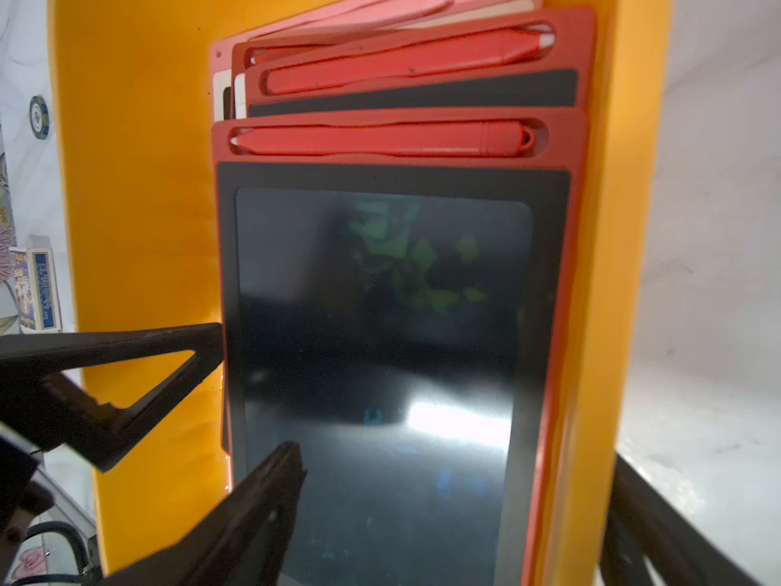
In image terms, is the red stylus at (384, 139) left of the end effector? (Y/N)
Y.

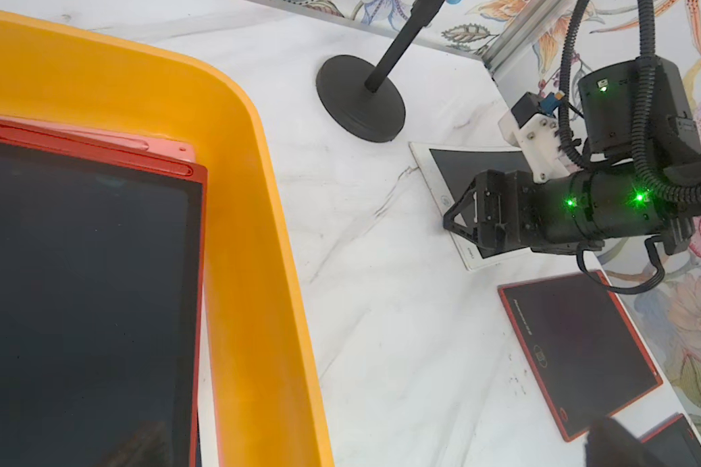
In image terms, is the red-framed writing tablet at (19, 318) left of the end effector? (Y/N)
Y.

